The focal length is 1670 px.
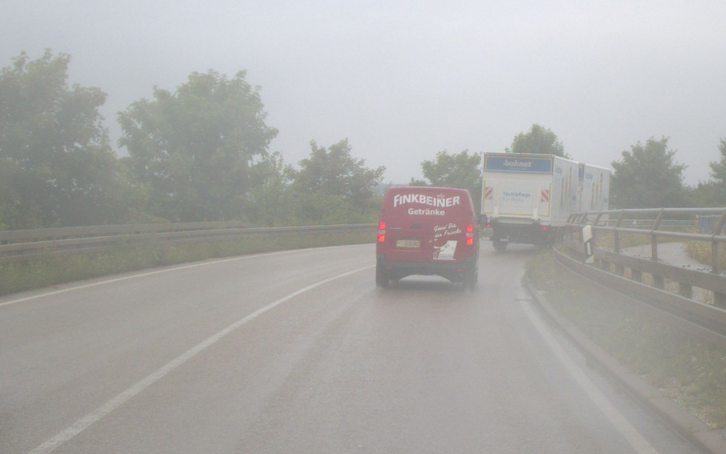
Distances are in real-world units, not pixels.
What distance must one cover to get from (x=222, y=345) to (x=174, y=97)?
38805mm

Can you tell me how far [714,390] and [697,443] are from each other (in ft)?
8.08

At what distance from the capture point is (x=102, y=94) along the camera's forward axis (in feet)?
143

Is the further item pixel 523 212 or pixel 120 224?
pixel 523 212

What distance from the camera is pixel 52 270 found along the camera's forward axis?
94.8 ft

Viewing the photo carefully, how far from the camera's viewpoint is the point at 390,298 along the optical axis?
29.8 metres

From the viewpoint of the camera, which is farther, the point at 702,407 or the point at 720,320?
the point at 720,320

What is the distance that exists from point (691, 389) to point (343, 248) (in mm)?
44586

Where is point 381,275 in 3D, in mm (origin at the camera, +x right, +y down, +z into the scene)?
(341, 868, 30056)

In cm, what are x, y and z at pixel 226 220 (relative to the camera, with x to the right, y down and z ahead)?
(-471, -22, 5741)

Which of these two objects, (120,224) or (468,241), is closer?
(468,241)

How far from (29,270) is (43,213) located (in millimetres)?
12807

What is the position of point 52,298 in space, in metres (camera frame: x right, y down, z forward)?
(-4.91, 1.12, 26.42)

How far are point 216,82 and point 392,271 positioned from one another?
30.0 meters

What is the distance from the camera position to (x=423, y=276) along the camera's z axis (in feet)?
98.2

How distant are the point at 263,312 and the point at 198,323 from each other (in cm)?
291

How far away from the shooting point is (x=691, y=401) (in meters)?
12.7

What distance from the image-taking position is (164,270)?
36099 mm

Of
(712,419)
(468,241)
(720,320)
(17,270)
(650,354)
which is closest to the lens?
(712,419)

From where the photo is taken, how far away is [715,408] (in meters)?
12.0

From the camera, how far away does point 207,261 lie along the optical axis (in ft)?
132

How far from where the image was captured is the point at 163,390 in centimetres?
1427

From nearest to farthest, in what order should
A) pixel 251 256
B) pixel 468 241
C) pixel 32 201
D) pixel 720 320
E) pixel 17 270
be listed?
pixel 720 320 < pixel 17 270 < pixel 468 241 < pixel 32 201 < pixel 251 256
